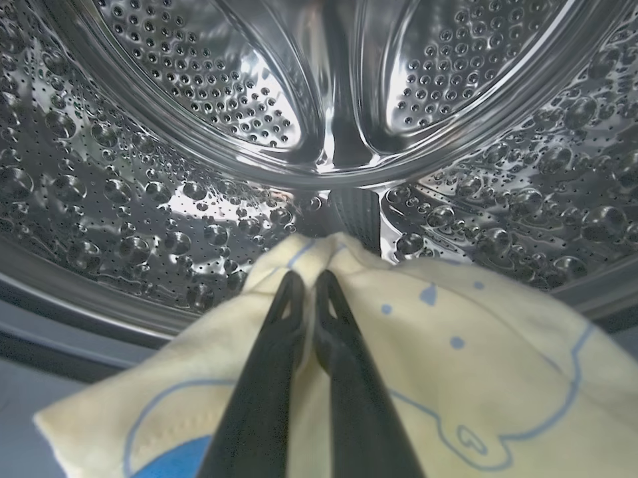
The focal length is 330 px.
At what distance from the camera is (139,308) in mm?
173

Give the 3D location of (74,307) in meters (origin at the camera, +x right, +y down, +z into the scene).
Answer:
(-0.118, 0.033, 0.153)

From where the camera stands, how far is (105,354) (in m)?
0.148

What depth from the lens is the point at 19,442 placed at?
114mm

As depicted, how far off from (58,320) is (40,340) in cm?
1.1

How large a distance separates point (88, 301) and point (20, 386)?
0.153 feet

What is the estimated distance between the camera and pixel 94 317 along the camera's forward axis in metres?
0.156

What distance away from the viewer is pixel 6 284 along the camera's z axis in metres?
0.136

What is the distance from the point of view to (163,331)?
16.8 cm

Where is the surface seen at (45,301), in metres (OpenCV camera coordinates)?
(-0.127, 0.029, 0.145)

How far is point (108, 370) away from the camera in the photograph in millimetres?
149

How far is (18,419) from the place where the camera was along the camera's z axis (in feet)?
0.382
